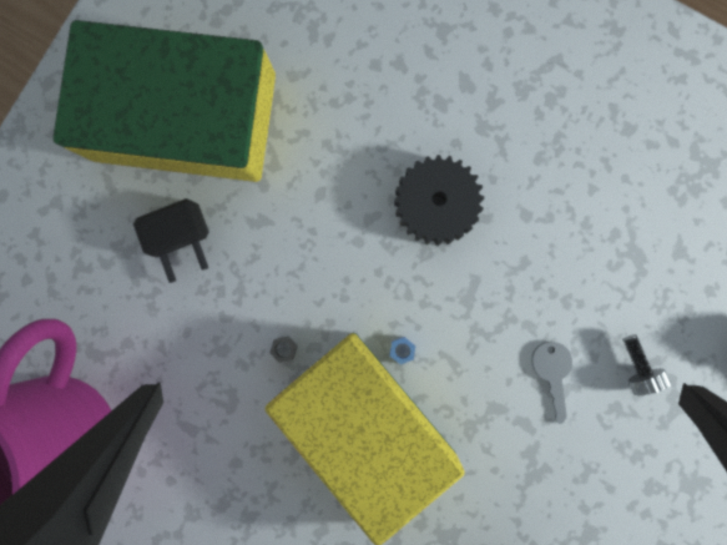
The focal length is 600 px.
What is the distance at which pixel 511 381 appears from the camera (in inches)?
12.68

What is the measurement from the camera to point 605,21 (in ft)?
1.083

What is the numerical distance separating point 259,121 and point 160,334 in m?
0.129

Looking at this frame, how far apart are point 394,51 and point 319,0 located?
0.052 metres

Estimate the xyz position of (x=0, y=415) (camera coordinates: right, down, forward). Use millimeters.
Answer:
(-152, 60, 248)

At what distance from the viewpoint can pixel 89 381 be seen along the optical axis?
0.329m

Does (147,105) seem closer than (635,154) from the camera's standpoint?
Yes

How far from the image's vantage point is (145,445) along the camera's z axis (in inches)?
12.86

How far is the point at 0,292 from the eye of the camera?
13.12 inches

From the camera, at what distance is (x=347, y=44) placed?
13.14 inches

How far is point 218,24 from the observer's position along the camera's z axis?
13.26 inches

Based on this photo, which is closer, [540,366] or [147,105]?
[147,105]

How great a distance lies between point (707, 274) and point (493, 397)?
0.132 meters

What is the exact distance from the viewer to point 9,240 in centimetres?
33.5

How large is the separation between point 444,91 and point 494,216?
0.075m

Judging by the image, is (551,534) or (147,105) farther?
(551,534)

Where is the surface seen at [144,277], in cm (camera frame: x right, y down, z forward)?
(-12.3, 0.3, 33.1)
